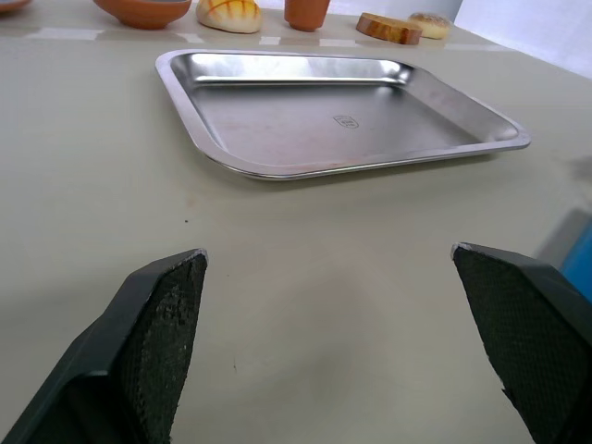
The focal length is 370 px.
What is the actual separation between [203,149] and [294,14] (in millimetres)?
498

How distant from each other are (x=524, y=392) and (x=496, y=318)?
16mm

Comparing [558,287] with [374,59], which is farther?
[374,59]

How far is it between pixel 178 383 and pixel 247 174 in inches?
5.91

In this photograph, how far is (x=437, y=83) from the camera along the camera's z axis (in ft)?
1.352

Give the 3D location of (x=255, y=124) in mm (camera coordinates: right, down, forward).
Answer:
(-35, -84, 312)

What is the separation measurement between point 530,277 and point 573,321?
0.012 metres

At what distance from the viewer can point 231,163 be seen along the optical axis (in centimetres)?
21.6

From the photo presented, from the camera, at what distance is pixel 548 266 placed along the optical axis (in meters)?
0.075

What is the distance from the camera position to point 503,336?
8.0 centimetres

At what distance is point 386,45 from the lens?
651mm

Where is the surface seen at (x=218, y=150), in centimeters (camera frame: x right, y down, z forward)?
(-4.8, -4.4, 22.3)

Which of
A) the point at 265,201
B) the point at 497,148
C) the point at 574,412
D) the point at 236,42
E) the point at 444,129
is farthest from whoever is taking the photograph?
the point at 236,42

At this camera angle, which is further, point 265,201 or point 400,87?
point 400,87

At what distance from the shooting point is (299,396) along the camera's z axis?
13.4 cm

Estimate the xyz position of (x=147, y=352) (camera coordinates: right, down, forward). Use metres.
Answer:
(-0.027, 0.023, 0.064)

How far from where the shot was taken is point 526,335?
0.071 metres

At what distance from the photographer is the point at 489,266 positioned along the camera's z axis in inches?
3.40

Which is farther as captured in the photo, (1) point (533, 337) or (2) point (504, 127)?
(2) point (504, 127)

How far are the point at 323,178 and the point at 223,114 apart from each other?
0.117m

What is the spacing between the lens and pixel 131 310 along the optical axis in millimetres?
64

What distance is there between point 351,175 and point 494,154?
17.9 centimetres

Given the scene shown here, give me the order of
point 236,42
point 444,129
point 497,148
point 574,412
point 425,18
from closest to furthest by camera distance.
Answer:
point 574,412, point 497,148, point 444,129, point 236,42, point 425,18
